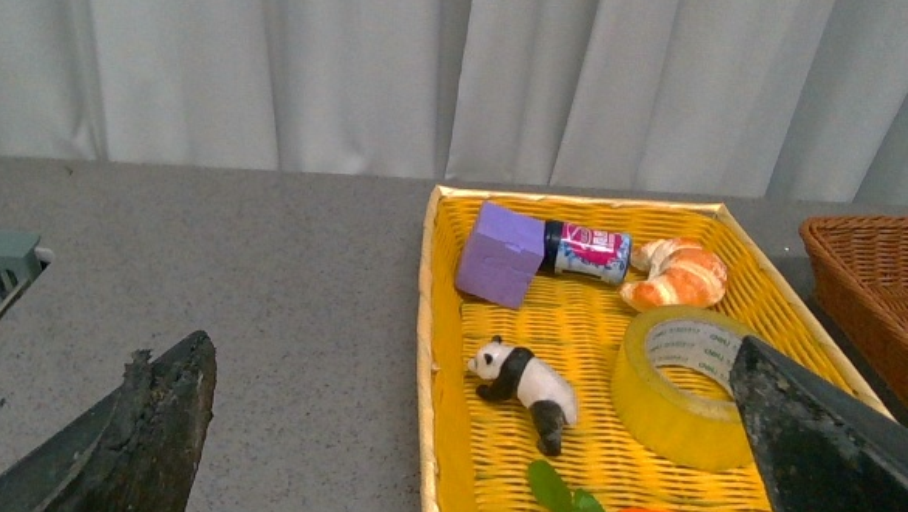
Prompt: If a left-to-right scan line sweeps across the photo, does it pass the gripper before or after the tape?
Response: Before.

Prompt: If the tape were slid sideways to the nearer side edge of the photo, which edge would it reach, right or left?
Response: Right.

